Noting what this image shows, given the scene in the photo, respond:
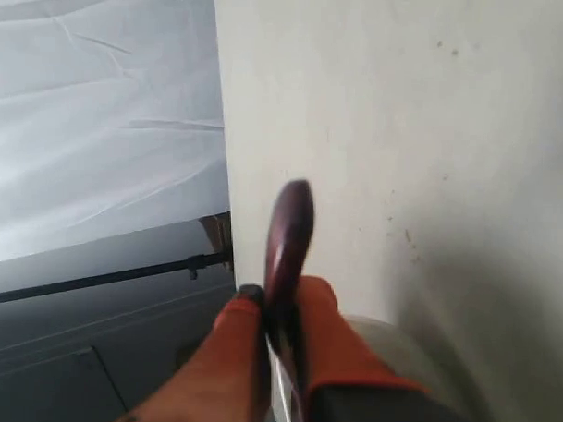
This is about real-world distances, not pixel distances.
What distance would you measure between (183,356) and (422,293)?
5.690ft

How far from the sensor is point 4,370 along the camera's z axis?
4.971ft

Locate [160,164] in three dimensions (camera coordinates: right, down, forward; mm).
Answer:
(-204, -78, 762)

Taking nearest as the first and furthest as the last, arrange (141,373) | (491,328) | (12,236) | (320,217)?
(491,328) → (320,217) → (12,236) → (141,373)

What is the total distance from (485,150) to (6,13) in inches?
24.08

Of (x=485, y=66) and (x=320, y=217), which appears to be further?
(x=320, y=217)

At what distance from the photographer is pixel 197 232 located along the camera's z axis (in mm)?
1133

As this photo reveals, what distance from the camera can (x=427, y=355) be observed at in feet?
0.656

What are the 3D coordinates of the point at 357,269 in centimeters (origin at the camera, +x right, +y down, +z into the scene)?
(4.2, 3.2, 25.5)

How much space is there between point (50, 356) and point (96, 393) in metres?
0.337

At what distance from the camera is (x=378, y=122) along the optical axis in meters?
0.194

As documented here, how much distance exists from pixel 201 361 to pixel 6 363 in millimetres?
1728

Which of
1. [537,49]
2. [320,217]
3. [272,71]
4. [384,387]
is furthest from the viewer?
[272,71]

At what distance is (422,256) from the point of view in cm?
18.4

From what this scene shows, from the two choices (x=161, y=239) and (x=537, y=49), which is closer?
(x=537, y=49)

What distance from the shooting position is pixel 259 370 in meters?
0.077

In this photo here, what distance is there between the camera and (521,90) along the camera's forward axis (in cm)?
11.8

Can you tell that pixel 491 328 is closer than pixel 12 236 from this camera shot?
Yes

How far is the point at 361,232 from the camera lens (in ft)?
0.783

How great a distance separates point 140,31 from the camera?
610 millimetres

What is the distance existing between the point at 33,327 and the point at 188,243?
2.164 feet

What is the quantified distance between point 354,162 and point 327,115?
0.036 m

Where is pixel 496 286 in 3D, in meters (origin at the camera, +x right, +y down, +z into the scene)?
(0.068, 0.024, 0.146)
